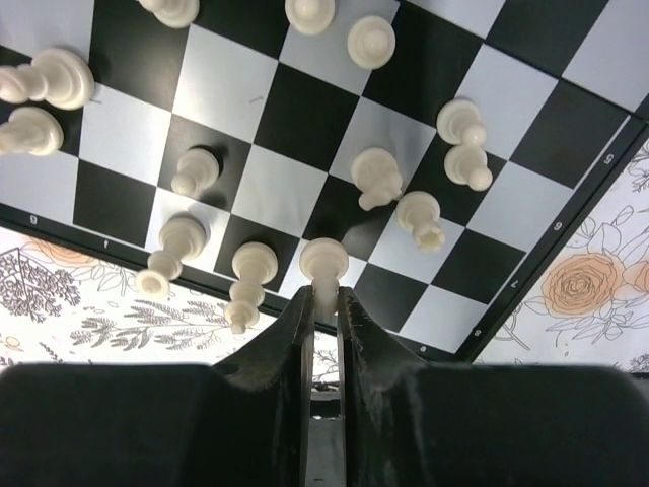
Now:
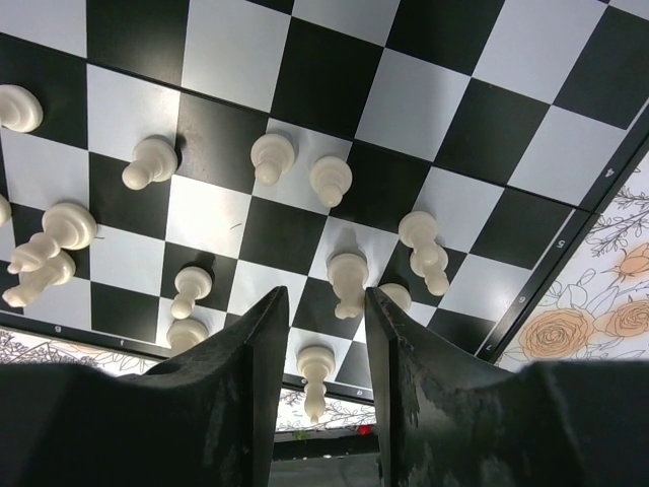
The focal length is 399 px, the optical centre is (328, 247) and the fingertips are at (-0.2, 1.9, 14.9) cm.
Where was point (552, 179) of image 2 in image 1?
[611, 73]
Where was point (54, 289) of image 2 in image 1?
[33, 161]
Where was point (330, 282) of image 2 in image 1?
[353, 182]
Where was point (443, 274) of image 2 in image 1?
[486, 167]
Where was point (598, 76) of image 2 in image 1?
out of view
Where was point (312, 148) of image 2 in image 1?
[355, 5]
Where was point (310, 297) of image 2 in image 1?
[328, 200]
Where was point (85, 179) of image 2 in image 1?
[88, 23]
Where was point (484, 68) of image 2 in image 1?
out of view
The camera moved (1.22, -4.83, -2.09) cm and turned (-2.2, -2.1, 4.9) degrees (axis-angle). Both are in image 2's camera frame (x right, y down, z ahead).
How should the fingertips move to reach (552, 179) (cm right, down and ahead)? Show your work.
Match in image 1: (611, 73)
Lens distortion: small
Corrected for the turn = (611, 73) rotated by (2.2, 2.1, -4.9) degrees = (622, 24)
Disparity in y = 24 − 179 = -155 px
Pixels from centre = 24 − 247 = -223 px
Depth = (focal length × move down − pixels from centre × move ahead) / disparity = (399 × (-4.83) − (-223) × (-2.09)) / (-155) = (-1927.17 − 466.07) / (-155) = -2393.24 / (-155) = 15.4 cm
Right of the camera = (x − centre x) × depth / focal length = (552 − 328) × 15.4 / 399 = 8.6 cm
Down from the camera = (y − centre y) × depth / focal length = (179 − 247) × 15.4 / 399 = -2.6 cm
From the fingertips = (right, down, depth) − fingertips = (8.6, -2.6, 15.4) − (-0.2, 1.9, 14.9) = (8.8, -4.5, 0.5) cm
Between the fingers? no
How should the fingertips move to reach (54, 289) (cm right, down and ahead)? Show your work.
Match in image 1: (33, 161)
Lens distortion: small
Corrected for the turn = (33, 161) rotated by (2.2, 2.1, -4.9) degrees = (46, 172)
Disparity in y = 172 − 289 = -117 px
Pixels from centre = 172 − 247 = -75 px
Depth = (focal length × move down − pixels from centre × move ahead) / disparity = (399 × (-4.83) − (-75) × (-2.09)) / (-117) = (-1927.17 − 156.75) / (-117) = -2083.92 / (-117) = 17.8 cm
Right of the camera ≈ -12.4 cm
Down from the camera ≈ 1.9 cm
From the fingertips = (right, down, depth) − fingertips = (-12.4, 1.9, 17.8) − (-0.2, 1.9, 14.9) = (-12.2, 0.0, 2.9) cm
Between the fingers? no
